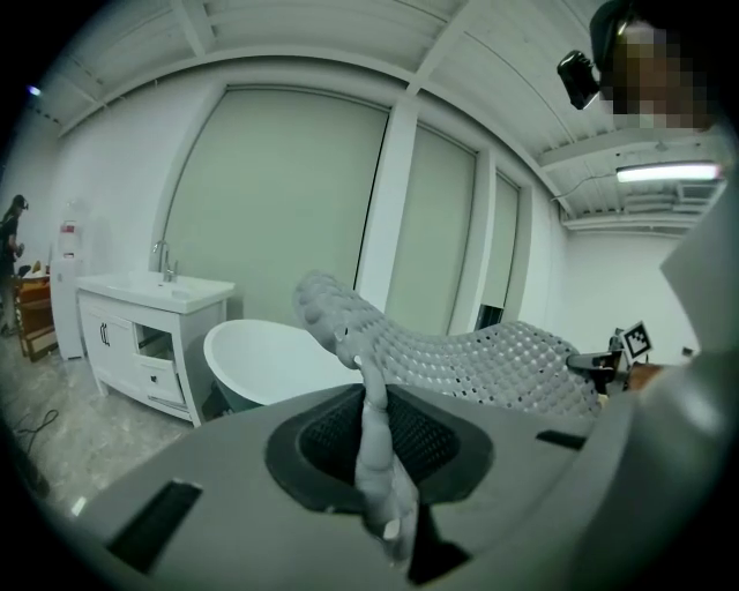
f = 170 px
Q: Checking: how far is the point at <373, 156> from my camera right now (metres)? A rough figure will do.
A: around 1.17 m
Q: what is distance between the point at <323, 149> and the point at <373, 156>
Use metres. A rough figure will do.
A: around 0.39 m
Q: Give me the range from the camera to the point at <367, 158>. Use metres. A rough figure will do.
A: around 1.16 m
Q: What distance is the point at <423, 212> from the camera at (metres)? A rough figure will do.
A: around 1.35 m
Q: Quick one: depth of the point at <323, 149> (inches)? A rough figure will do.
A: around 42 in
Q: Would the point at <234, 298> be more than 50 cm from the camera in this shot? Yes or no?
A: yes
